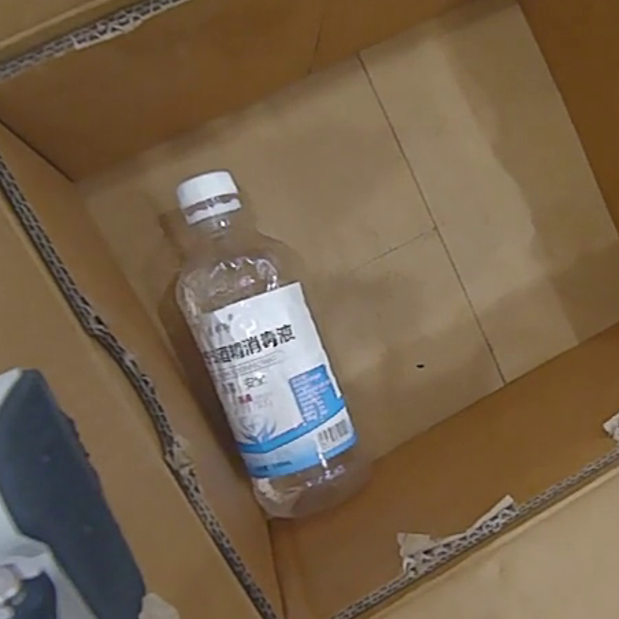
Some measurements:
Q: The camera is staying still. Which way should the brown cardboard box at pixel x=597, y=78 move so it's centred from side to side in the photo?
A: Left
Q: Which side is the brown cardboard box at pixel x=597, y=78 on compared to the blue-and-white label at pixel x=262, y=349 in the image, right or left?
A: Right
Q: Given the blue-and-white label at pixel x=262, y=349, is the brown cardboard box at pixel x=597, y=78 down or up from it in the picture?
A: Up
